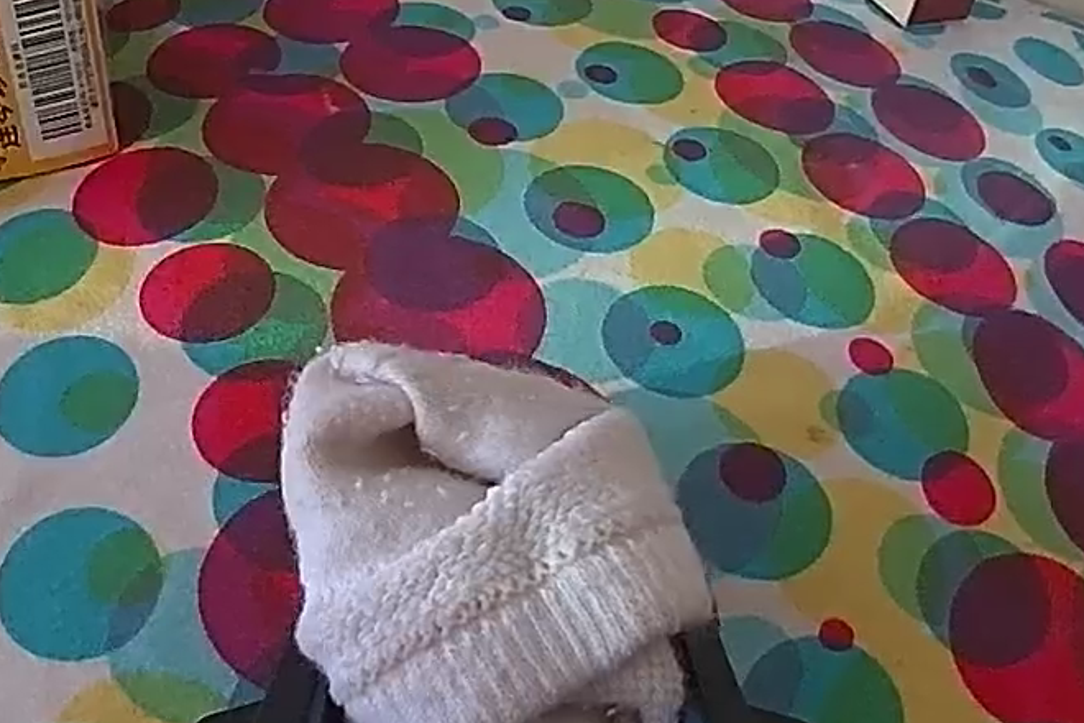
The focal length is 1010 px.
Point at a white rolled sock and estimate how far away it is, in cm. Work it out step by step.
Location: (495, 574)
Edges: (321, 676), (674, 641)
Span in the image = √((674 − 321)² + (676 − 641)²) = 355 px
Physical span ≈ 3.5 cm
Distance = focal length × physical span / span in the image = 1010 × 3.5 / 355 = 10.0 cm
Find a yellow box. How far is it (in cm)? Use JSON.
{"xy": [20, 9], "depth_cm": 15.5}
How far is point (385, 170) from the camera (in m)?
0.192
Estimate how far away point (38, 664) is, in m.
0.123
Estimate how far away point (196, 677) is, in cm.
12.5
